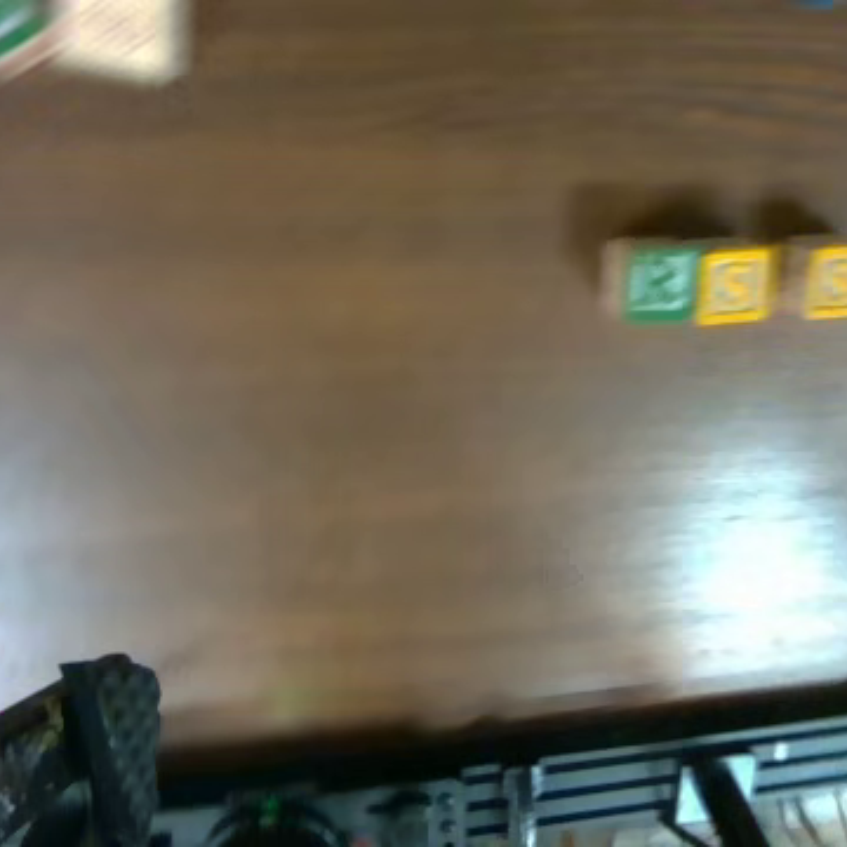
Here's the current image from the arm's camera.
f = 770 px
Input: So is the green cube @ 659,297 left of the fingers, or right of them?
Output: Right.
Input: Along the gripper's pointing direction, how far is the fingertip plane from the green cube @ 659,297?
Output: 234mm.
